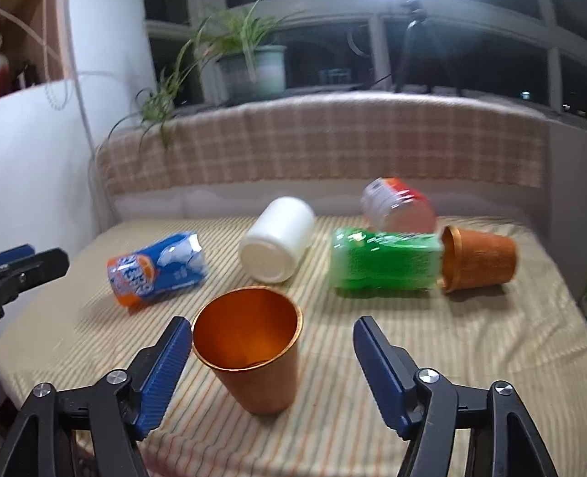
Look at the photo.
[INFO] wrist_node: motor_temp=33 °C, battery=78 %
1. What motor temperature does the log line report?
The log line reports a motor temperature of 33 °C.
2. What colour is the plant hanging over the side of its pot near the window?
The plant is green.
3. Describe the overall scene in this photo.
Several cups, cans and similar containers are spread over a striped cloth, some upright and others lying on their sides. Dark gripper fingers reach in from the bottom of the view. Behind the cloth are a checked fabric panel, a potted plant and a row of windows.
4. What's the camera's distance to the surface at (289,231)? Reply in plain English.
The surface at (289,231) is at a depth of 12.3 inches.
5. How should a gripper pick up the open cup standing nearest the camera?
Grip both sides gently, keeping it upright.
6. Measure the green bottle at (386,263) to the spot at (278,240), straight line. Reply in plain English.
Taking depth into account, the green bottle at (386,263) and the spot at (278,240) are 4.4 inches apart.
